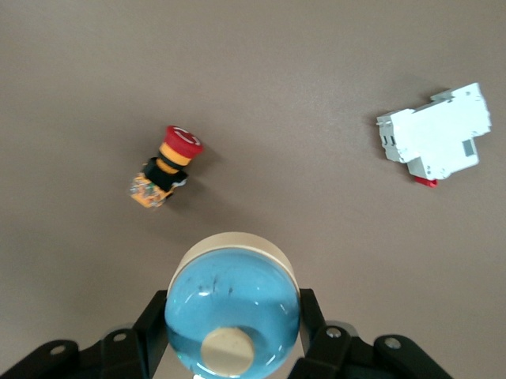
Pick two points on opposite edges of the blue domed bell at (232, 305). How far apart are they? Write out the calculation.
True size ≈ 5.7 cm
Opposite edges: (165, 305), (300, 305)
Size in the image = 300 - 165 = 135 px
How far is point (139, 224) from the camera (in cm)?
32.3
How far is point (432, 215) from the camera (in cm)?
30.5
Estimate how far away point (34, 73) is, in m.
0.297
